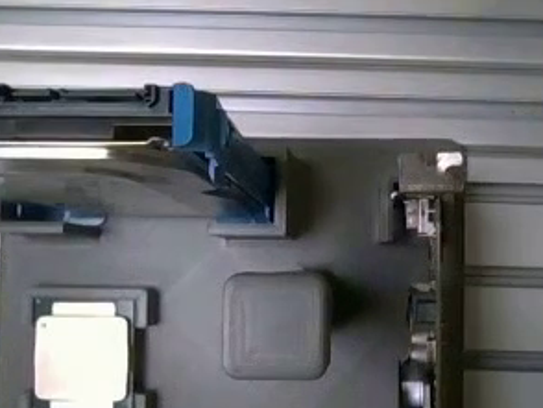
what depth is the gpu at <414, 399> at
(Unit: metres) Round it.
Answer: 0.26
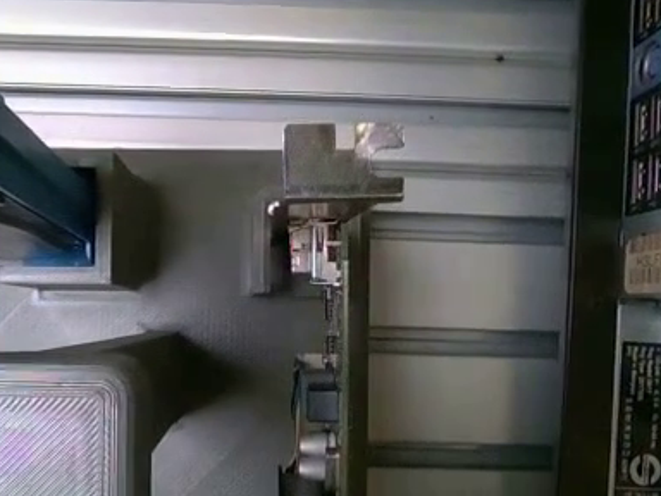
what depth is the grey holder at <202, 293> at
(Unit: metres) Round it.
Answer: 0.22
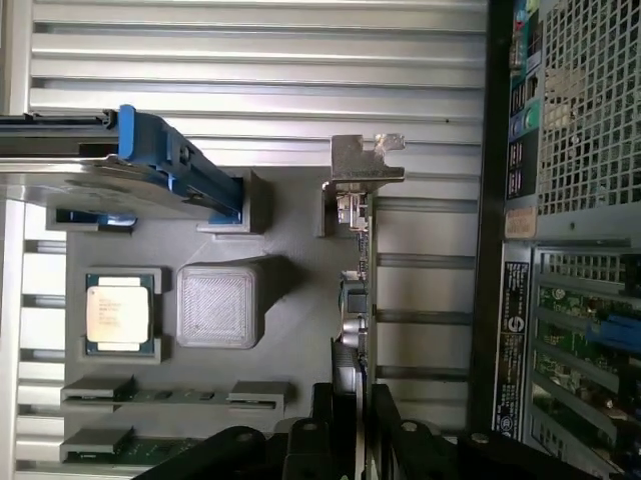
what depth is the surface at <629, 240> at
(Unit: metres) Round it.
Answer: 0.14
